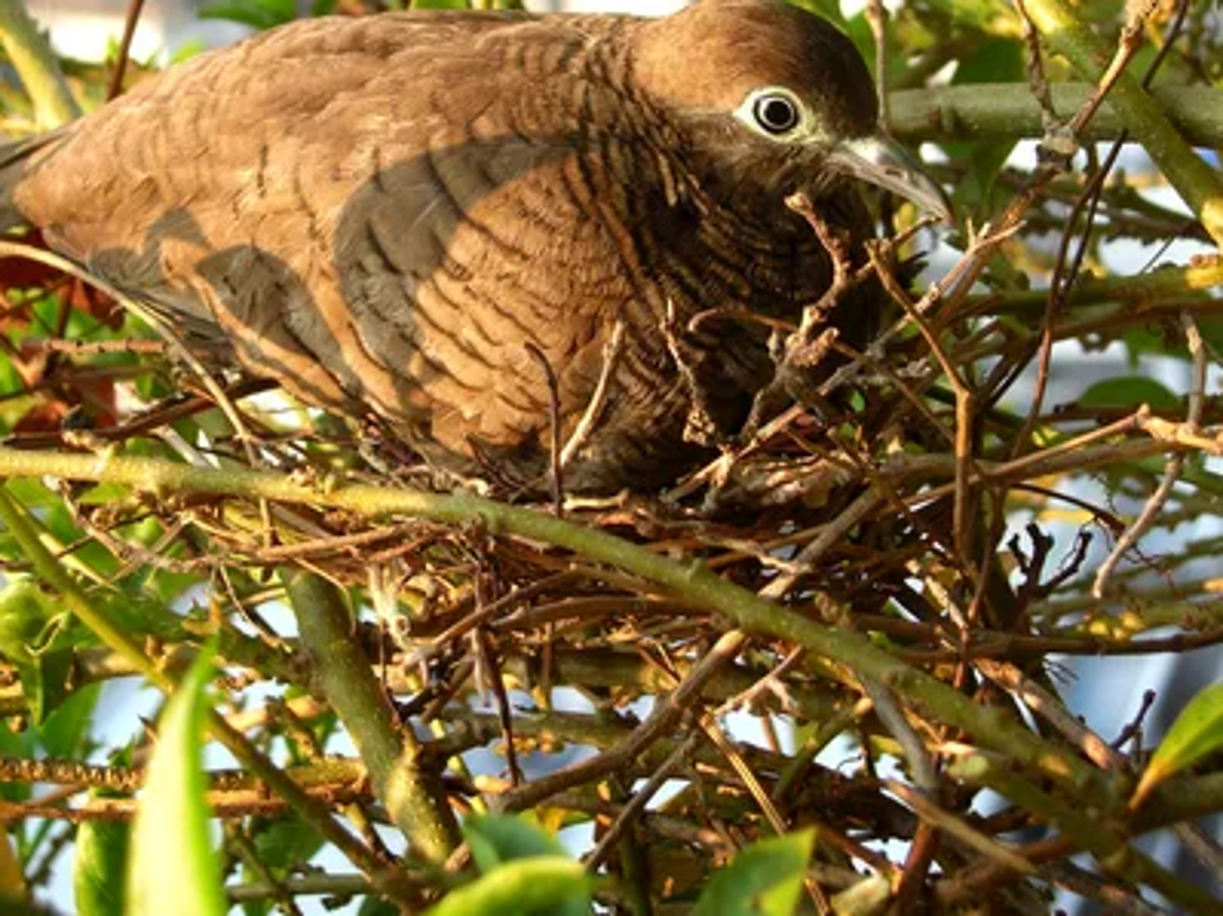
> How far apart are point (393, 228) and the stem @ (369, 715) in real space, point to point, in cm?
My estimate is 11.9 centimeters.
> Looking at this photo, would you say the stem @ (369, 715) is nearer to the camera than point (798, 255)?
yes
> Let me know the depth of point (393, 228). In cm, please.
The camera is 55.9 centimeters from point (393, 228).
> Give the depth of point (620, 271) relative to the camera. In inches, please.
Estimated at 22.1 inches.
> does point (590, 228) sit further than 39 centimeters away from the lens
yes
